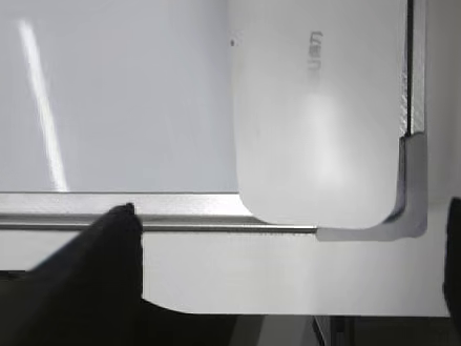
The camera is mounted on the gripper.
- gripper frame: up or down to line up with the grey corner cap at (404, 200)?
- Move down.
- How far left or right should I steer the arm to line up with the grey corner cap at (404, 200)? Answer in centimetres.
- Close to 5.1cm to the right.
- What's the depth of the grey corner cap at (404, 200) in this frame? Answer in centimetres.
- Close to 22.4cm.
